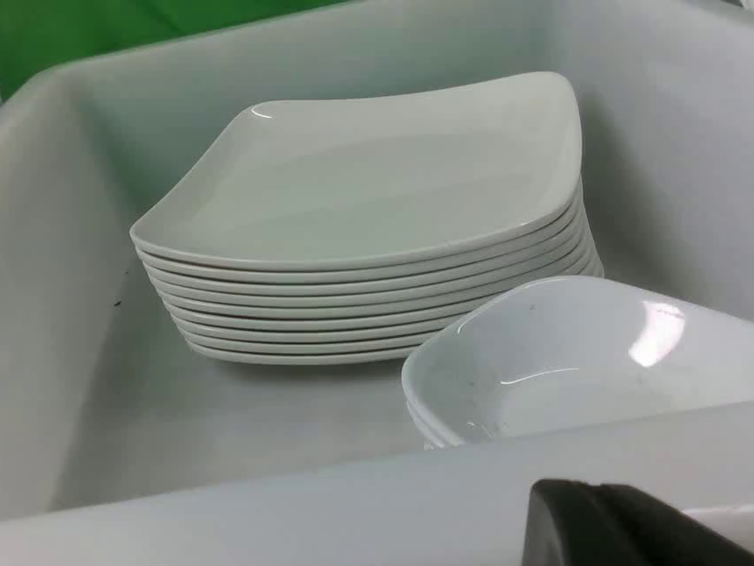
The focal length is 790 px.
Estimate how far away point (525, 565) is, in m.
0.119
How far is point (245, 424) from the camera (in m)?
0.424
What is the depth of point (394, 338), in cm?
39.7
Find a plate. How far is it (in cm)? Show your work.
Pixel: (343, 183)
Endpoints: (158, 202), (581, 155)
Size in the image = sqrt((581 - 158)^2 + (202 - 155)^2) = 426 px
True size: about 24.1 cm
Depth = focal length * true size / size in the image = 790 * 24.1 / 426 = 44.7 cm
